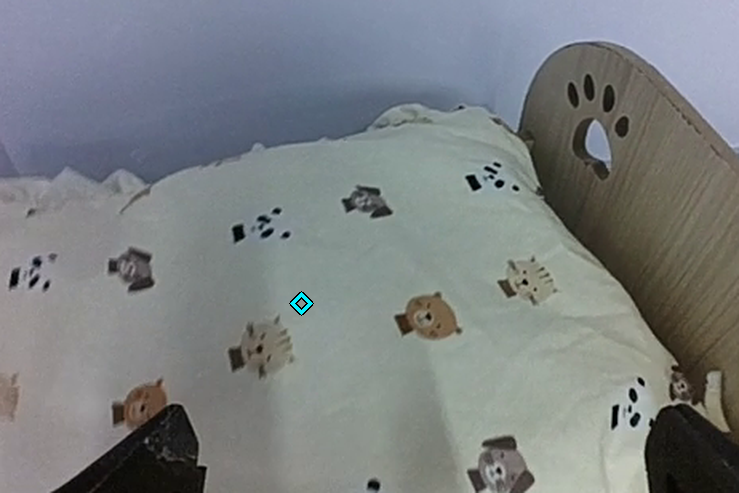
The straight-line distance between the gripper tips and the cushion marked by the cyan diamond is 17.6 centimetres.
